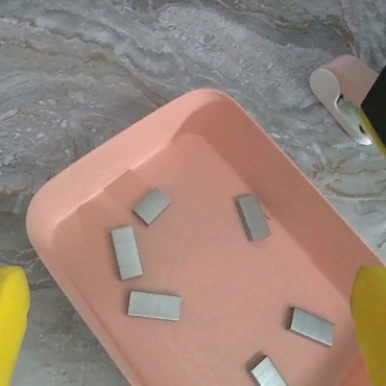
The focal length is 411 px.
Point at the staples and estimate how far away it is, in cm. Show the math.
Location: (125, 251)
Endpoints: (120, 228), (132, 278)
Apparent span = √((132 - 120)² + (278 - 228)²) = 51 px
Real span ≈ 2.7 cm
Distance = focal length · real span / apparent span = 411 · 2.7 / 51 = 21.8 cm
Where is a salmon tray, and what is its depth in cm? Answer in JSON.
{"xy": [69, 198], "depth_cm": 22.3}
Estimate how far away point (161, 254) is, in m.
0.228
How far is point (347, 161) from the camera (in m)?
0.288
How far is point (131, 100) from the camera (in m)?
0.269
